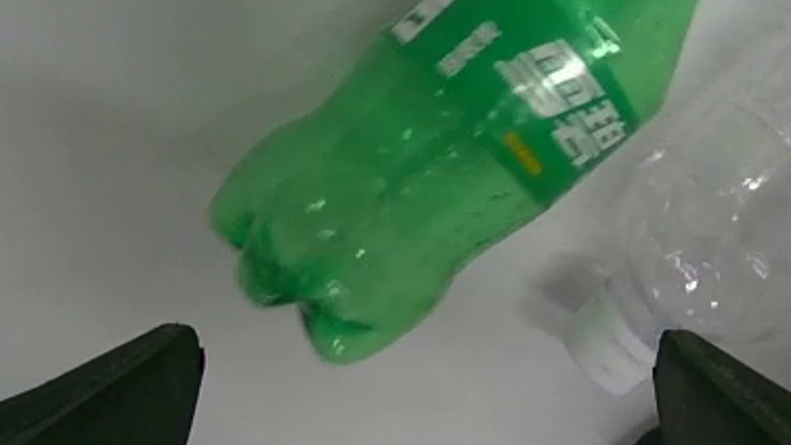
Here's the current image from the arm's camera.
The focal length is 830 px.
Taking its longest dimension, the white cap measures about 1 in.
The distance separating the white cap at (605,345) and the green bottle at (479,108) is roughly 4 in.
The green bottle has a depth from the camera of 7 in.
The white cap lies at roughly 10 in from the camera.
